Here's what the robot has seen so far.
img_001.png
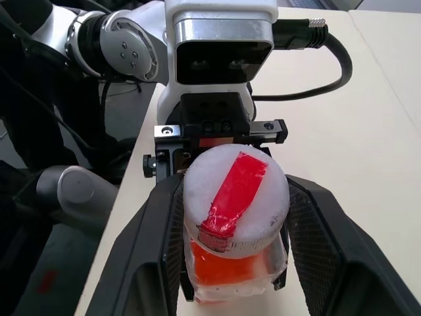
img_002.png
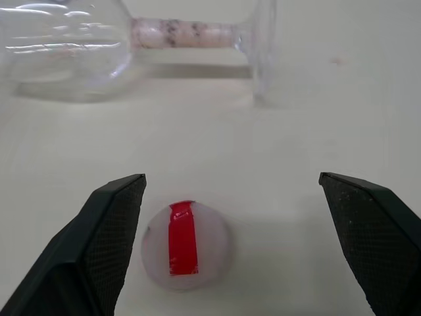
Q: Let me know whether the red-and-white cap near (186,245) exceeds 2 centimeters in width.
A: Yep.
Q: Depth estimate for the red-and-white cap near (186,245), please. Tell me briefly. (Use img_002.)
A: Around 10 centimeters.
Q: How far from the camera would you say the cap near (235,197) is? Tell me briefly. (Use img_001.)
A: Depth: 8 centimeters.
